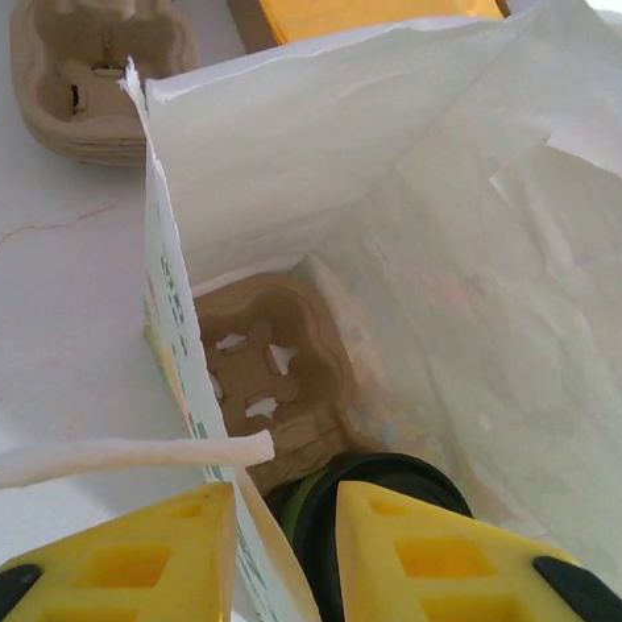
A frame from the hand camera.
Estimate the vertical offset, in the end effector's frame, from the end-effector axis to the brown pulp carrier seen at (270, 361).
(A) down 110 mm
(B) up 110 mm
(A) down 110 mm
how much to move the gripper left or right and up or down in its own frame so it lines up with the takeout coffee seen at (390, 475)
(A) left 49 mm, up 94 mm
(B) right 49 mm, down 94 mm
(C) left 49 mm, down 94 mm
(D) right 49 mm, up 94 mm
(B) right 49 mm, down 94 mm
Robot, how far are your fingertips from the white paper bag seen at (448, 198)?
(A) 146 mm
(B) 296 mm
(A) 146 mm
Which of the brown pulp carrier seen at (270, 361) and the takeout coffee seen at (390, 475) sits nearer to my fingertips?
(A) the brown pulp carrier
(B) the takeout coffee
(B) the takeout coffee
